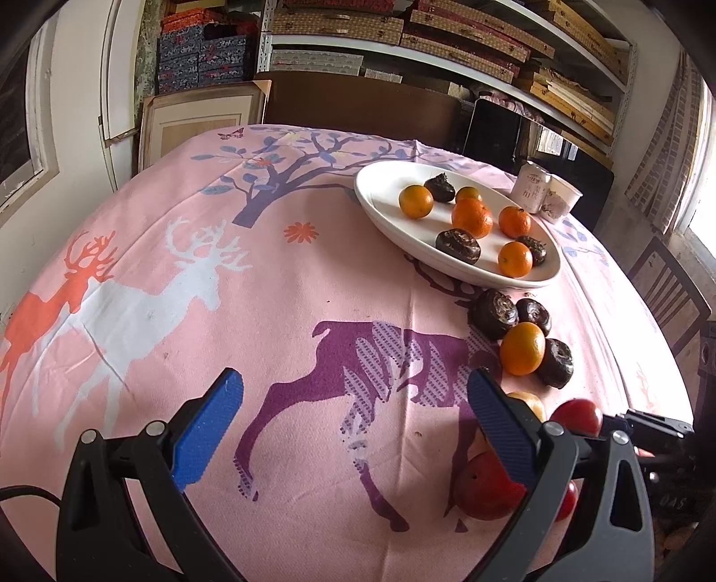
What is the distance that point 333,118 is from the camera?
0.981 m

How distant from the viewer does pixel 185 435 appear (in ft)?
0.204

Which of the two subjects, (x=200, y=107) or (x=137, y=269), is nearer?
(x=137, y=269)

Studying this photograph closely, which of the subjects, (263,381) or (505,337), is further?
(505,337)

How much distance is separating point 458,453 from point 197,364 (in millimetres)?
162

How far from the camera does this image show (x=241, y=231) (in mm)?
237

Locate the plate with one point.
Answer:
(384,210)

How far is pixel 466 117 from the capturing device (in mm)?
942

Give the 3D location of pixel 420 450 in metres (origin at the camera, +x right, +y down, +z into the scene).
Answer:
(0.036, 0.085, 0.131)

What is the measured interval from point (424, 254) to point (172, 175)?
13.57 inches

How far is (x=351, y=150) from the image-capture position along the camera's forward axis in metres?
0.451

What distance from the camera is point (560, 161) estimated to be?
5.204 feet

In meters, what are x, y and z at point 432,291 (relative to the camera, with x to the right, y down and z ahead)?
(0.064, -0.002, 0.221)

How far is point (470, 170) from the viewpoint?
50.8 cm

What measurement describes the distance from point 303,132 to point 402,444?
55.8cm

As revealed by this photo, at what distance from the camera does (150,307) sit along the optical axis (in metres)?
0.158

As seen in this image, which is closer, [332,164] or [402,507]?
[402,507]

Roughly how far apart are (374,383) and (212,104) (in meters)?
1.265
